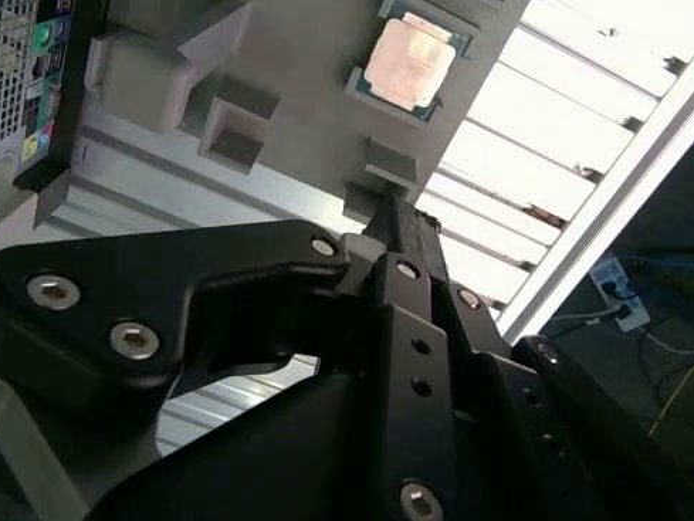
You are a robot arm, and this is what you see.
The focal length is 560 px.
Taking depth into account, what's the distance between the outer links near (155, 301) and the surface at (180, 284)? -> 0.6 centimetres.
What is the range offset of the surface at (601, 158) behind the surface at (180, 284)? -> 27.5 centimetres.
More than 60 centimetres between the camera and the surface at (109, 10)? -> No.
Is the outer links near (155, 301) more in the foreground than the surface at (592, 56)? -> Yes.
Distance from camera: which is greater, the surface at (571, 135) or the surface at (213, 480)? -> The surface at (571, 135).
